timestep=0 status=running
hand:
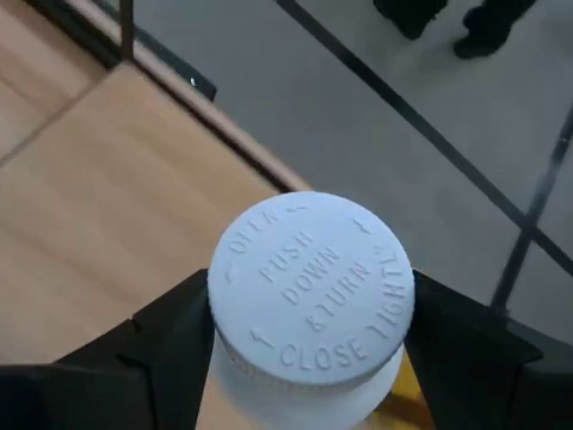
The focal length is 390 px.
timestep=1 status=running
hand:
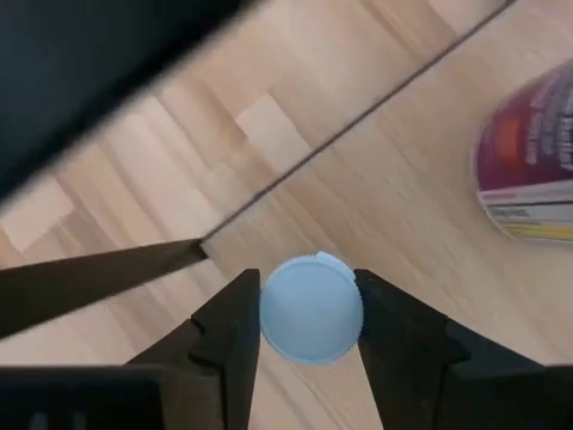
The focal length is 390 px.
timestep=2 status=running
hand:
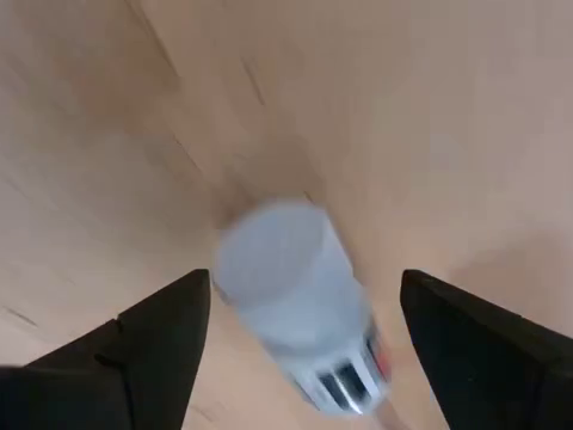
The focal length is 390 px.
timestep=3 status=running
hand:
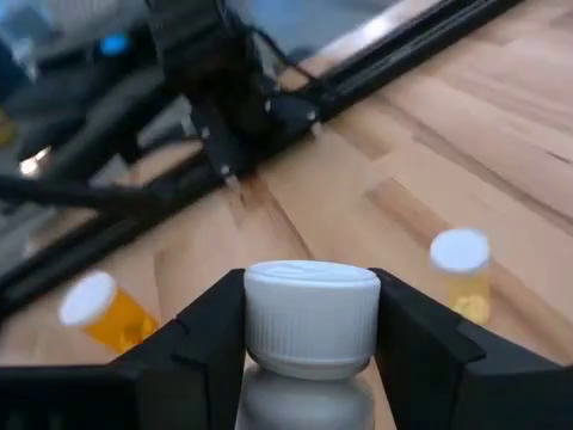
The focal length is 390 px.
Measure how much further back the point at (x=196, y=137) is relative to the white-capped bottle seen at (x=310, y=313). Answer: 45.5cm
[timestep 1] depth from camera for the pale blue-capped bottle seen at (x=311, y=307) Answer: 9.8cm
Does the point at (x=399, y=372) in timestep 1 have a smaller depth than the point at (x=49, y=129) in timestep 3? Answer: yes
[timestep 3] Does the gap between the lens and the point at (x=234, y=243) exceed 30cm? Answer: yes
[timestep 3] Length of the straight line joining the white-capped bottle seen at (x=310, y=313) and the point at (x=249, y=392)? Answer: 2.4cm
